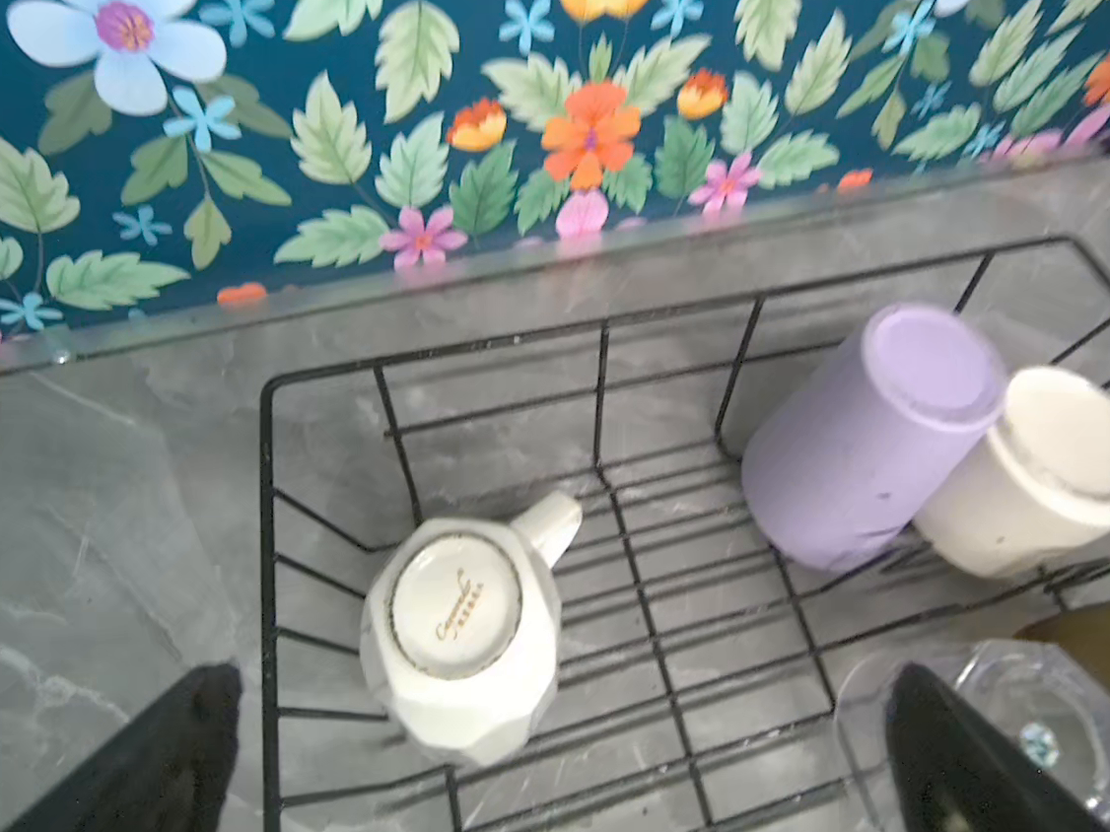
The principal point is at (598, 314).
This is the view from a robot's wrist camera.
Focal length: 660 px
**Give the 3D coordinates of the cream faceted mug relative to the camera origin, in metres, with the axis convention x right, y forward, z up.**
-0.036, 0.228, -0.096

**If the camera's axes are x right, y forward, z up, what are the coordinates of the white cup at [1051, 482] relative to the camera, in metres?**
0.222, 0.299, -0.066

